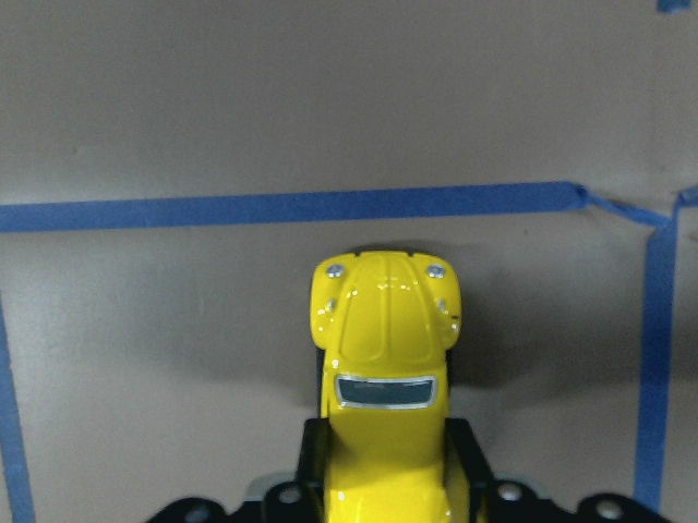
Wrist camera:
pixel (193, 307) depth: 18.6 centimetres
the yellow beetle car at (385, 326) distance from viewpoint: 15.7 centimetres
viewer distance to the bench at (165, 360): 19.0 centimetres
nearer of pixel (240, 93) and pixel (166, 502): pixel (240, 93)
